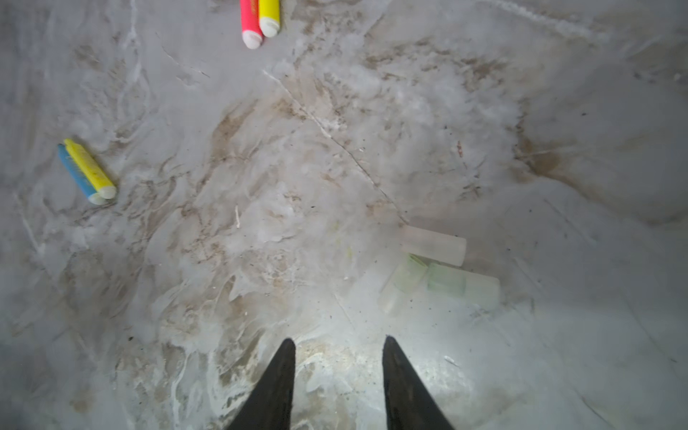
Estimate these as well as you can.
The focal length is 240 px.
For a person standing opposite the camera and facing it, which side of the yellow pen near 104,185 is the frosted cap near 252,38 on from their point of view, right or left? left
In a mirror-image copy of this photo, is the frosted cap near 252,38 to the right or left of the yellow pen near 104,185? left
If the photo is cropped starting at the lower edge, would the yellow pen near 104,185 be removed before the frosted cap near 252,38? yes
Scanning this photo from top to bottom, which of the frosted cap near 252,38 or the yellow pen near 104,185 do you reach last? the yellow pen
